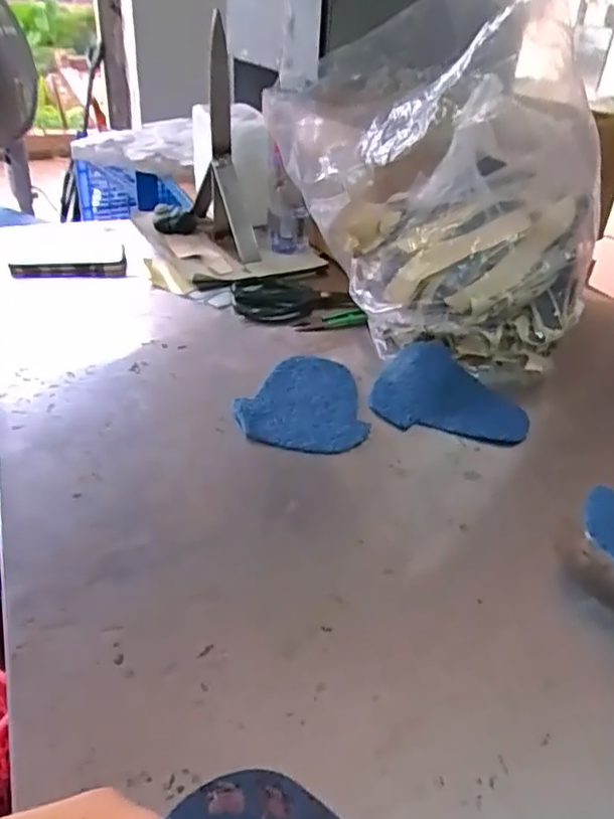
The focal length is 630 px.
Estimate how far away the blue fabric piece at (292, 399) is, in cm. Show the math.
Endpoints: (233, 404), (358, 404)
Real span ≈ 12.3 cm
Span in pixels = 358 - 233 = 125 px
Depth = focal length × real span / span in pixels = 630 × 12.3 / 125 = 62.0 cm
